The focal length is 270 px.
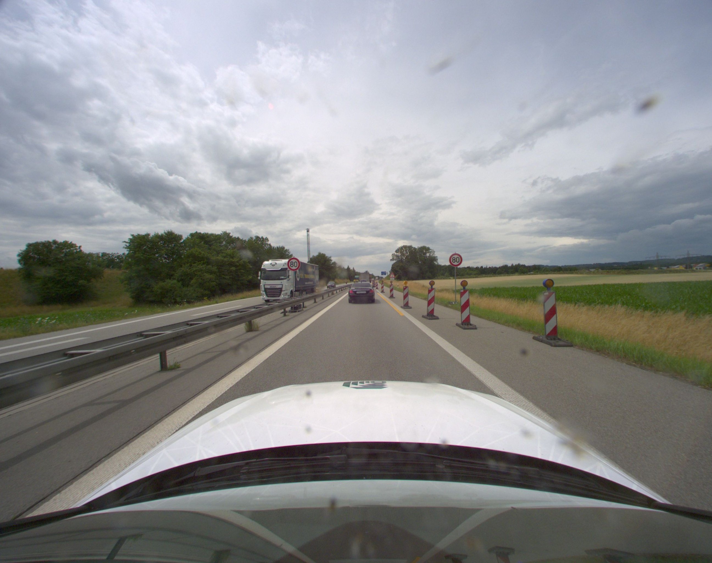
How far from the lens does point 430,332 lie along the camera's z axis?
7.60m

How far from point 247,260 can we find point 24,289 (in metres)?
39.4

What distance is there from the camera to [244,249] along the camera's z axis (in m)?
73.4

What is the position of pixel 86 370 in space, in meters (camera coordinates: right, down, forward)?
(-3.49, 1.13, 3.38)

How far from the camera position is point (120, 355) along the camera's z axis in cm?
397

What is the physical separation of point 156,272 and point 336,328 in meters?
60.6

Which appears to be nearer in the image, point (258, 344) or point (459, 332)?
point (258, 344)

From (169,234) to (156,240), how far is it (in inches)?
127

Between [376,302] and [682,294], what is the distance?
1098 inches

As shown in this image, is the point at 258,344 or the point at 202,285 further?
the point at 202,285

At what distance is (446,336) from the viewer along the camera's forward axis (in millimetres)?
6982

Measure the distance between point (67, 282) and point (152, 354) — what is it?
6965 cm

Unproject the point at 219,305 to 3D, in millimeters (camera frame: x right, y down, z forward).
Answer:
(-11755, 2084, 22058)

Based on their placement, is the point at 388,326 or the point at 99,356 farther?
the point at 388,326

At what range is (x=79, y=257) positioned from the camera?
54971 millimetres

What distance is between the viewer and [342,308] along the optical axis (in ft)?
49.3

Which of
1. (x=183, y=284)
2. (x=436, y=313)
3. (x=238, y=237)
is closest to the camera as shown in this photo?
(x=436, y=313)

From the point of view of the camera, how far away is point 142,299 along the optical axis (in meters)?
51.6

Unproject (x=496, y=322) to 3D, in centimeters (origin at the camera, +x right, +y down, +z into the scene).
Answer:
(477, 146, 939)

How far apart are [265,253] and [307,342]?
75482 mm

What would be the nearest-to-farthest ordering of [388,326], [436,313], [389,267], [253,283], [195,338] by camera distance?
1. [195,338]
2. [388,326]
3. [436,313]
4. [389,267]
5. [253,283]

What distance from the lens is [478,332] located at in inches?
299

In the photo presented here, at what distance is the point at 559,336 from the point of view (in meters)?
6.45
